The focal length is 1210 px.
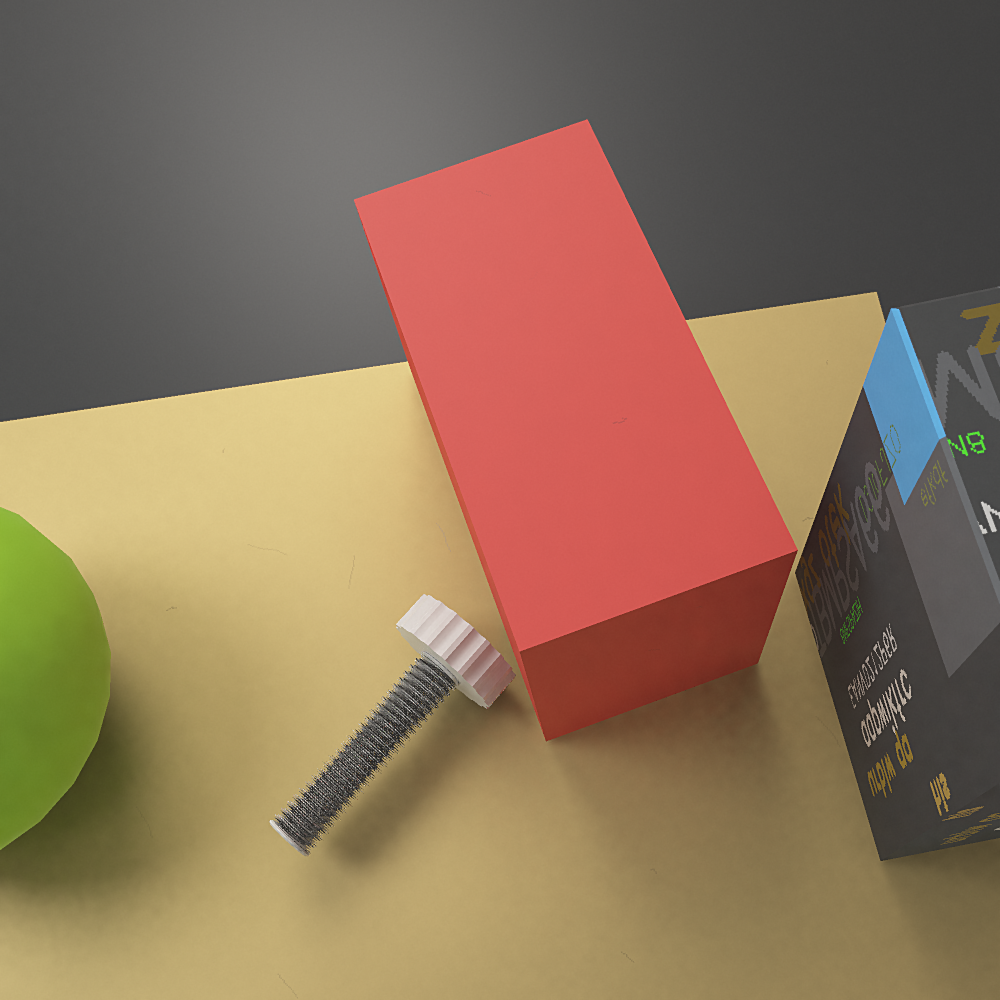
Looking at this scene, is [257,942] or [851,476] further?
[257,942]

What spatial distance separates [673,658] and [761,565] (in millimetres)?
44

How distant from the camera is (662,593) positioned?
0.217m

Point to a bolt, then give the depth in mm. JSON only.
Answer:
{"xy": [411, 700], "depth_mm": 271}

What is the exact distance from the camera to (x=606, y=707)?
27.4 cm

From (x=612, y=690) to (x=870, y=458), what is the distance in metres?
0.081

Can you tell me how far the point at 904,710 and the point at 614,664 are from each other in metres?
0.056

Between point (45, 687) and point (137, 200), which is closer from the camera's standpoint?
point (45, 687)

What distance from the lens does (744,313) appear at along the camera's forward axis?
0.324 metres

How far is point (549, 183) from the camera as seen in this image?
0.256 m

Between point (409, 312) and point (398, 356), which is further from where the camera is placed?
point (398, 356)

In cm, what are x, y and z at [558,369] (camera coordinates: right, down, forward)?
(1.2, -2.6, 23.8)

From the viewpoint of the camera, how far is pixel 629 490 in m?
0.226

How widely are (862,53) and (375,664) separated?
22.9cm

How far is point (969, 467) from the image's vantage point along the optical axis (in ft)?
0.567

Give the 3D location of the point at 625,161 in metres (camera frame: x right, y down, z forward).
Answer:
(0.036, -0.098, 0.349)

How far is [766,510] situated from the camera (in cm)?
22.2

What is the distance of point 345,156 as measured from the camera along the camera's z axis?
0.360m
